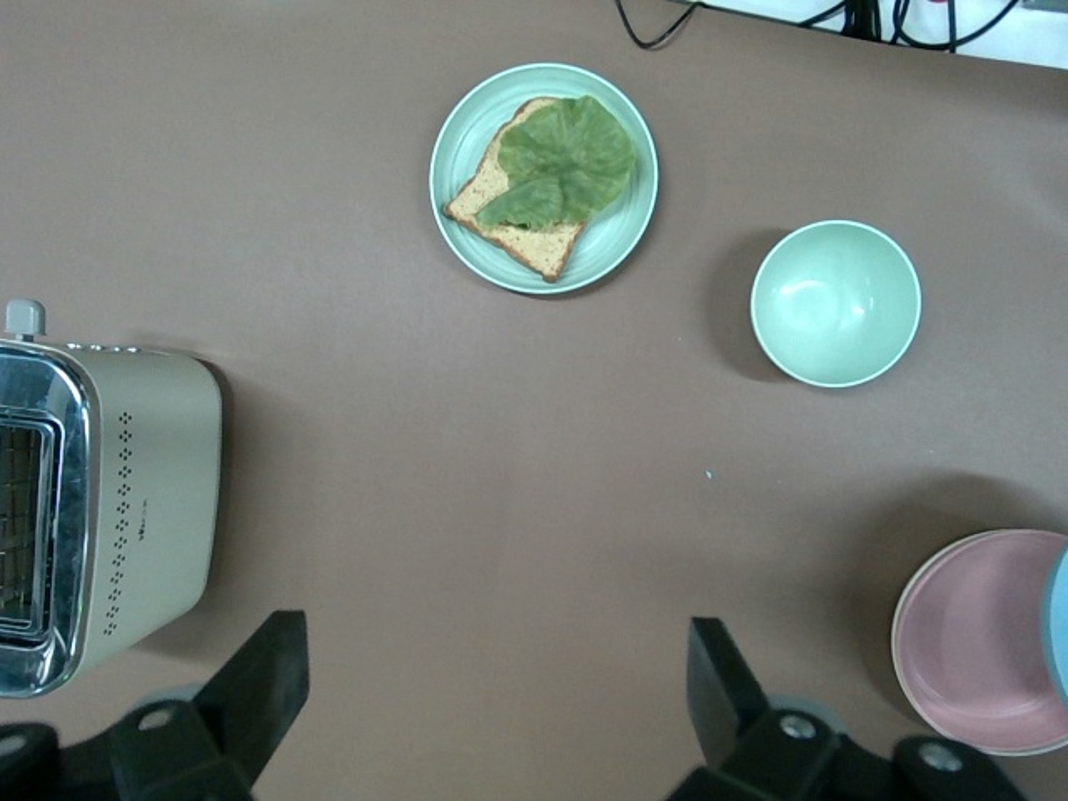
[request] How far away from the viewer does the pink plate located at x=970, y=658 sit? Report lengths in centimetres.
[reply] That's 55.9 cm.
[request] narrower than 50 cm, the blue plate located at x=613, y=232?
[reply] Yes
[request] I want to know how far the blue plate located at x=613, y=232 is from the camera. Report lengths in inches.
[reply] That's 22.5 in.
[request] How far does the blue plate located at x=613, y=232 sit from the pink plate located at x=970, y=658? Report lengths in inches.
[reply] About 19.1 in apart.
